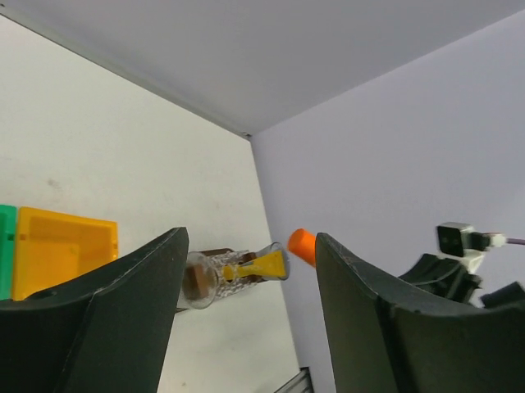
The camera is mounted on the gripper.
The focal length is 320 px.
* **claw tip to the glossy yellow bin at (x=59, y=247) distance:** 400 mm
